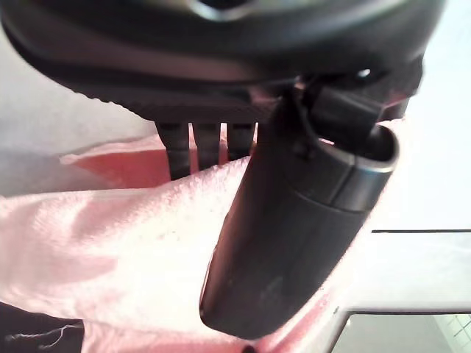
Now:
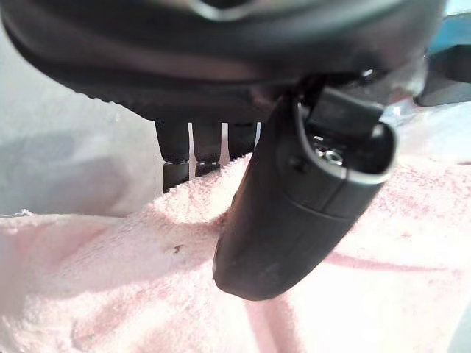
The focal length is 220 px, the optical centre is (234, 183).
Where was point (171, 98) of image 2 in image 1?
on the gripper
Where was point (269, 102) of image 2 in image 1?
on the gripper
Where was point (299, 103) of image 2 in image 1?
on the gripper
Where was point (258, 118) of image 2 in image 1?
on the gripper
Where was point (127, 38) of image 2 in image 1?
on the gripper
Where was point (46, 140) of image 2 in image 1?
hidden
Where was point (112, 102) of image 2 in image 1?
on the gripper
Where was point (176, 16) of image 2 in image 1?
on the gripper
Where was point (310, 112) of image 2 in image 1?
on the gripper
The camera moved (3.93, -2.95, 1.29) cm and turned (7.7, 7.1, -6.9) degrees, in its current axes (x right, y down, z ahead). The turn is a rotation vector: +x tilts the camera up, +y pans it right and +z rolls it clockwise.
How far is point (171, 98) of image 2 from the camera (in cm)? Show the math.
Same point in image 1: it moves with the camera, so can't triangulate
Depth by eye ≈ 5.4 cm
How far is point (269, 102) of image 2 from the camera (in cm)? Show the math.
Same point in image 1: it moves with the camera, so can't triangulate
Depth by eye ≈ 6.4 cm
